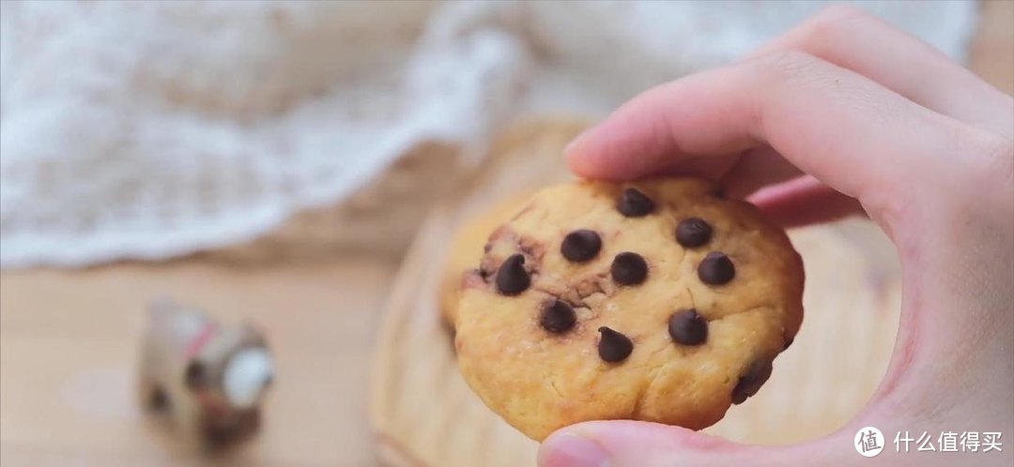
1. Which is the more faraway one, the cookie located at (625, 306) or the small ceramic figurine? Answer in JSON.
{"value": "small ceramic figurine"}
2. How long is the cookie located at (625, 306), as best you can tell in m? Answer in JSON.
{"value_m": 0.064}
